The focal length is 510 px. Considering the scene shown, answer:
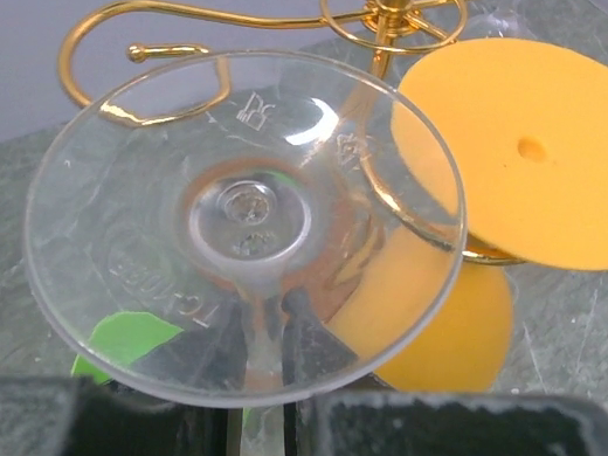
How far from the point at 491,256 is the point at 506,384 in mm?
380

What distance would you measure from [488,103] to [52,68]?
524 millimetres

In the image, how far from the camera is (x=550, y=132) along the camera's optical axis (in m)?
0.128

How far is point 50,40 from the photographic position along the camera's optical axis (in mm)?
504

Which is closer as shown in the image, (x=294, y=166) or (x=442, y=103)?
(x=294, y=166)

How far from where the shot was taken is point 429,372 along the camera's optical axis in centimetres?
18.2

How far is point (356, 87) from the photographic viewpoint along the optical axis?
0.302ft

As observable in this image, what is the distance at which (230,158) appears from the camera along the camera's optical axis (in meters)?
0.091

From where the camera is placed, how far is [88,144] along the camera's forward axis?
84 millimetres

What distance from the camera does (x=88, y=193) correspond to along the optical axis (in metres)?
0.081

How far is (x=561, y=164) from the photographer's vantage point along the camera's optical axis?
0.123 meters

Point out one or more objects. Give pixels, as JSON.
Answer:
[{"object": "clear wine glass", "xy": [246, 221]}]

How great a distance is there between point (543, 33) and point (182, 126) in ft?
2.496

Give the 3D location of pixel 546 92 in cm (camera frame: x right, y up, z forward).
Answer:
(6.4, 3.6, 13.6)

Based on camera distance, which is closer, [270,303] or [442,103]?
[270,303]

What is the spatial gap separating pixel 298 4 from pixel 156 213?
1.970 feet

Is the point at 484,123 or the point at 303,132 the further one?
the point at 484,123

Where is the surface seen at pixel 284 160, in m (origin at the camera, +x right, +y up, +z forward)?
(-0.004, 0.012, 0.092)
